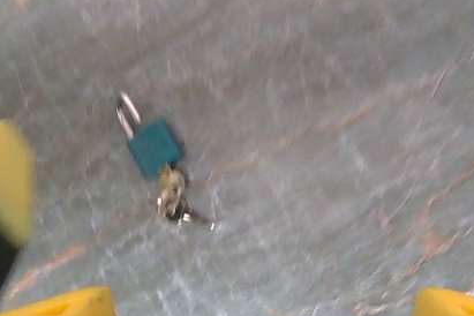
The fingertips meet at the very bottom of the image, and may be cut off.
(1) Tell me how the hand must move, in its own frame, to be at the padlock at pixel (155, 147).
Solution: The gripper should go 5.8 centimetres to the left, 3.7 centimetres down and 14.7 centimetres forward.
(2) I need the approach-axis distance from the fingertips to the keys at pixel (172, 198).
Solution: About 13.6 centimetres, forward only.
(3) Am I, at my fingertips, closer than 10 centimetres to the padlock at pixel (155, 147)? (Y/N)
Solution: N
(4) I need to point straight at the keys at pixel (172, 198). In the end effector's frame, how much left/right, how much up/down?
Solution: The sideways and vertical offset from the gripper's axis to the keys at pixel (172, 198) is 4.9 centimetres to the left and 6.3 centimetres down.
